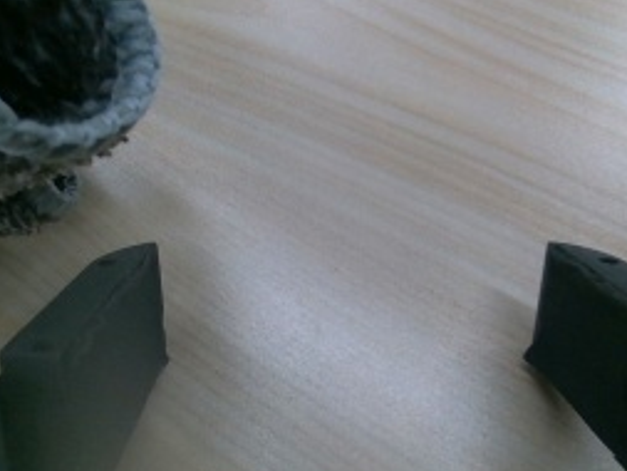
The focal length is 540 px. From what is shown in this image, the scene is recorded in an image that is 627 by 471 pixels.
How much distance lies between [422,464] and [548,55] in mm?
113

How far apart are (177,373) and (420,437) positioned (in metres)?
0.05

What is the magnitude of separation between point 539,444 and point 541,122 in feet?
0.26

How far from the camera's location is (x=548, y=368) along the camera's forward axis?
0.314ft

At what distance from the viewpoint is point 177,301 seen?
0.361 feet

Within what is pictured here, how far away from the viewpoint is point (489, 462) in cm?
9.5

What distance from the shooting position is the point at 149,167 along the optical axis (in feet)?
0.42

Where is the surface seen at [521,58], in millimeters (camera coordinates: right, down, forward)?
(56, -48, 147)

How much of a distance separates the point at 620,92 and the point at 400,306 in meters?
0.09

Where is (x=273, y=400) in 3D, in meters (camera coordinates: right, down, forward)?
(-0.007, 0.031, 0.100)

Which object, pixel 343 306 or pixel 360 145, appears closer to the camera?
pixel 343 306

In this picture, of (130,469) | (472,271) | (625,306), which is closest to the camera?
(625,306)

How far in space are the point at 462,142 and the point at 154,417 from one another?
0.09 meters

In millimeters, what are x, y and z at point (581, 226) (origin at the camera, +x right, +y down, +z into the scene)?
(59, -2, 120)

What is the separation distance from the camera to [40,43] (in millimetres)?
80

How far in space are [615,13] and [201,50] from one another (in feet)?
0.39

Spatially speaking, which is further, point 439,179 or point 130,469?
point 439,179

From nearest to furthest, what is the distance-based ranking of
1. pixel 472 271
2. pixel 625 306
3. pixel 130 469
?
pixel 625 306
pixel 130 469
pixel 472 271

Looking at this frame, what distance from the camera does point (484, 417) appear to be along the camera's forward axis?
9.9cm

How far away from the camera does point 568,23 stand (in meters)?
0.15

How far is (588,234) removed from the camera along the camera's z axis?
0.391 ft

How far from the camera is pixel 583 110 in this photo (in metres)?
0.14

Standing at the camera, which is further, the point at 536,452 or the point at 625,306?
the point at 536,452
